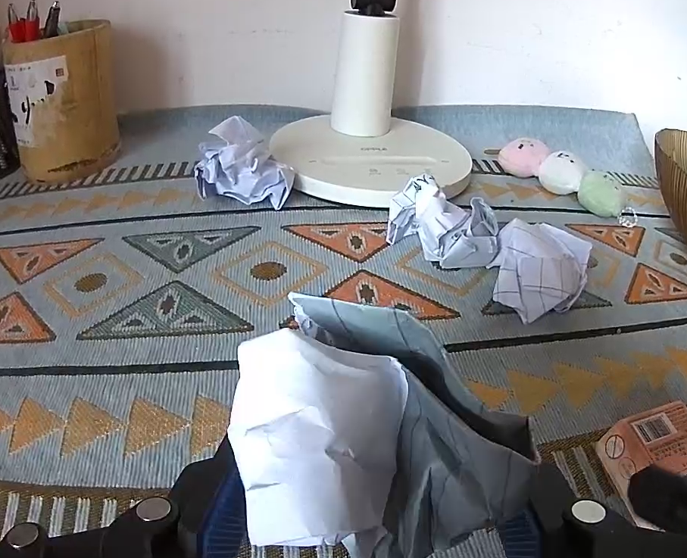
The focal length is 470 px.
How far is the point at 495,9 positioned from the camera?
0.374 meters

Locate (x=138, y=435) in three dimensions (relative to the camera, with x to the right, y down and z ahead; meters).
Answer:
(-0.077, 0.058, 0.156)

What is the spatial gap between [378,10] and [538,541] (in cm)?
34.7

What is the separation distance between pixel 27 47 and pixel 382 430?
13.72 inches

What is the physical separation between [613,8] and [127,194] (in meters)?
0.496

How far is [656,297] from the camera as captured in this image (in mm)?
245

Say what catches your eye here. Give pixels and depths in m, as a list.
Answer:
- white lamp [370,151]: 0.335 m

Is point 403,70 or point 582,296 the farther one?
point 403,70

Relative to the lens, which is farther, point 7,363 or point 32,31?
point 32,31

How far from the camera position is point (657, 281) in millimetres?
261

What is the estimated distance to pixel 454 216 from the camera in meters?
0.227

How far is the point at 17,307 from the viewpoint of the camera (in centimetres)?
20.5

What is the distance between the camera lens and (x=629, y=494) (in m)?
0.116

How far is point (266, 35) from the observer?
1.213ft

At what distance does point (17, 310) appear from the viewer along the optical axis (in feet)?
0.666

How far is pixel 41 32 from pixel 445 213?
0.313 meters

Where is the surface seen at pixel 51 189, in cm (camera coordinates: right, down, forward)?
(-22.8, -7.2, 30.8)

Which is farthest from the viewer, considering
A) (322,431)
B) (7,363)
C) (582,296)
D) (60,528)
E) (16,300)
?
(582,296)
